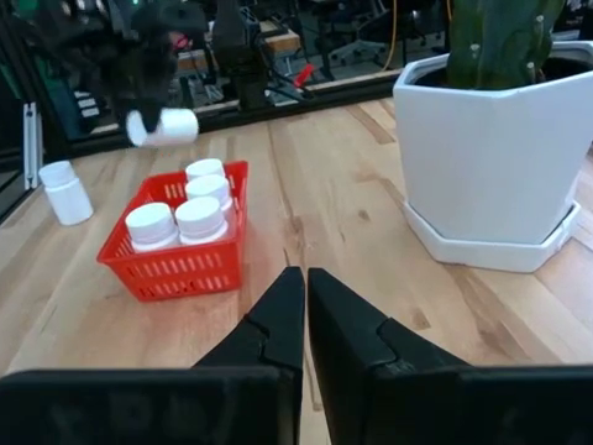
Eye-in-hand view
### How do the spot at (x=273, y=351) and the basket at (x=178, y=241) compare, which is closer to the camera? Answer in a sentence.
I'd say the spot at (x=273, y=351).

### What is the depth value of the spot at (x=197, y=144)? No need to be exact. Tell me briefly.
Estimated at 663 mm.

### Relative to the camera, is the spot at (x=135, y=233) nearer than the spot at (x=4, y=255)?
Yes.

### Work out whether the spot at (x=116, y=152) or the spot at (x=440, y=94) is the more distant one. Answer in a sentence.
It would be the spot at (x=116, y=152).

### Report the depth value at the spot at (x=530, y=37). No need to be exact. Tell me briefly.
Somewhere near 250 mm.

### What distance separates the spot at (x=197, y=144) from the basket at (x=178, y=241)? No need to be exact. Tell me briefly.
Approximately 385 mm.

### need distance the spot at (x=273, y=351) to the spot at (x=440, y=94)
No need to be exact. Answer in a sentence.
That's roughly 239 mm.

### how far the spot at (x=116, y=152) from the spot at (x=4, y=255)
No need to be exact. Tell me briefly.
297 mm

